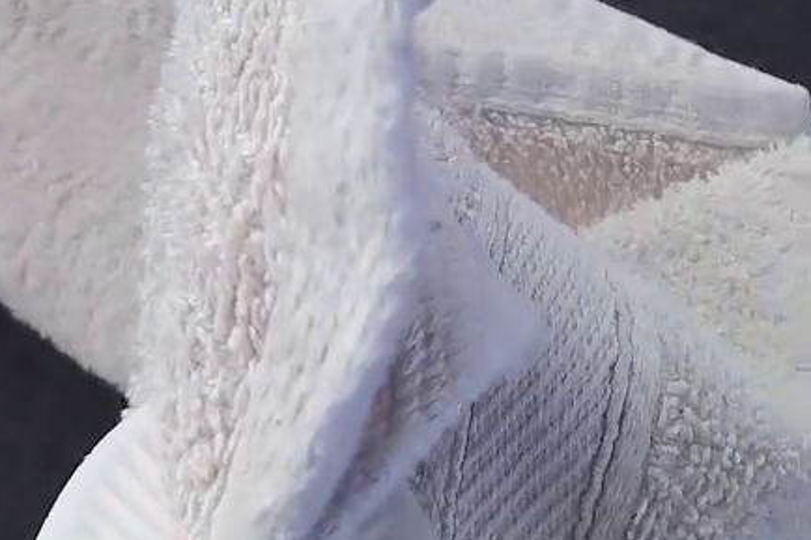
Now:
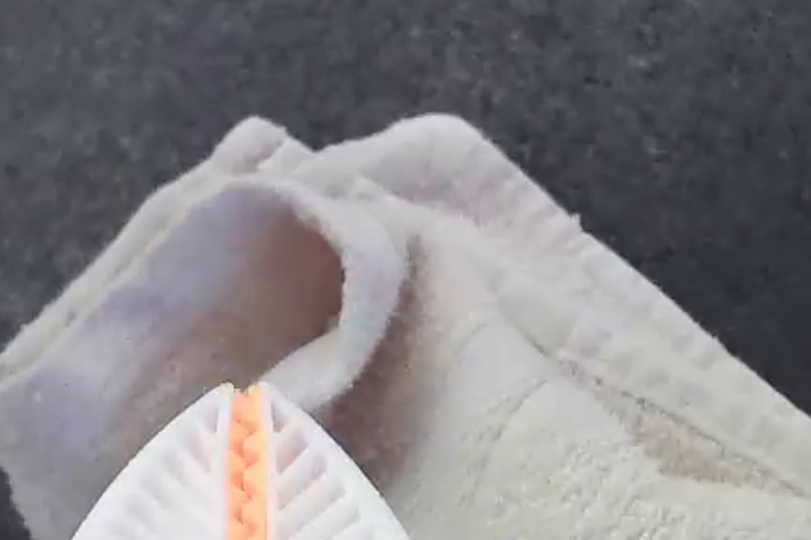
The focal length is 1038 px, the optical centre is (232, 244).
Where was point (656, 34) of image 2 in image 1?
out of view
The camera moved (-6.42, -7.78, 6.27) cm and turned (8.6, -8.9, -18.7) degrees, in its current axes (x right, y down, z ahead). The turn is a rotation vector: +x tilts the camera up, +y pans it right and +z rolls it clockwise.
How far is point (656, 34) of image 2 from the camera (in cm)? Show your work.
Same point in image 1: out of view, so can't triangulate
Depth by eye ~ 23.7 cm
